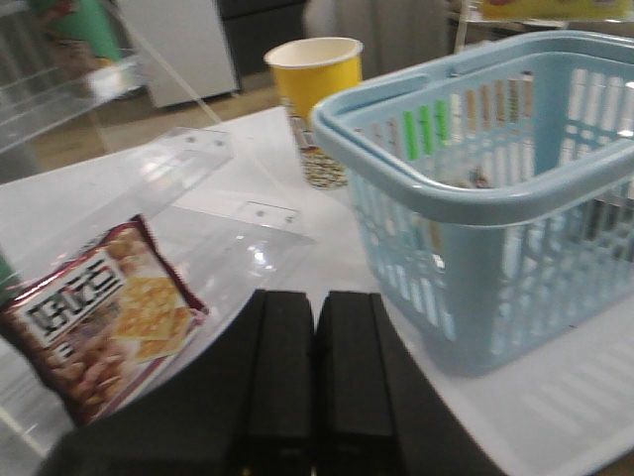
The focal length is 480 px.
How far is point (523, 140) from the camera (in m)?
0.550
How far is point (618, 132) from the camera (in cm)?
47.7
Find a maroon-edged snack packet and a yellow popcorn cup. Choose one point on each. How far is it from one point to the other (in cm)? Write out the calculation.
Maroon-edged snack packet: pixel (104, 322), depth ≈ 38.9 cm
Yellow popcorn cup: pixel (311, 68), depth ≈ 56.6 cm
Offset across the image ≈ 30.3 cm
Depth offset = 56.6 − 38.9 = 17.7 cm
Straight-line distance = √(offset across the image² + depth offset²) = √(30.3² + 17.7²) = 35.1 cm
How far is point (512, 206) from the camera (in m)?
0.272
